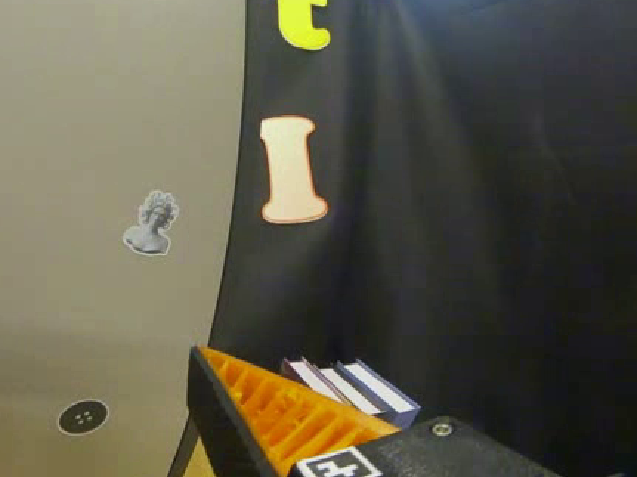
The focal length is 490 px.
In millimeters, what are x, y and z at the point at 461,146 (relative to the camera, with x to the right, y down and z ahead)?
(347, -206, 1060)

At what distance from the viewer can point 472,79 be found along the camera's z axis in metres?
1.03

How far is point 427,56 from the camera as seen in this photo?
110.0cm

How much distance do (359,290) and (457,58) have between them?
64.4 cm

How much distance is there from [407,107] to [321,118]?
0.23 m

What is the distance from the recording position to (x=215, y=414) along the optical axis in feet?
0.40

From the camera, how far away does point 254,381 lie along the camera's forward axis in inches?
5.13

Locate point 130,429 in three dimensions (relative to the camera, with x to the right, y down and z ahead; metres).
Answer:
(-0.098, 0.138, 0.260)

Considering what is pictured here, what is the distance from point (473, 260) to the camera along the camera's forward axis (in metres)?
1.04

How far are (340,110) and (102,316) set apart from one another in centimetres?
96.5

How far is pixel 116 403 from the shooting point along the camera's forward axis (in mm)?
246

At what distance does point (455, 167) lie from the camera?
3.502ft

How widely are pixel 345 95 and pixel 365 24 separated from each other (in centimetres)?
24.1

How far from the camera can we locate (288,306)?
109.0cm

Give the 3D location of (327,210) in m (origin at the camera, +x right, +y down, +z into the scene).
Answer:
(0.020, -0.071, 1.107)

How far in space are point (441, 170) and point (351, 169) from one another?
8.71 inches

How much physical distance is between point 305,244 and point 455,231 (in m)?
0.35

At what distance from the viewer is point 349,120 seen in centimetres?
111.5
